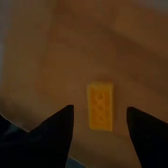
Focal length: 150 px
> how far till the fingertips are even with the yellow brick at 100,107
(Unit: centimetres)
8.5
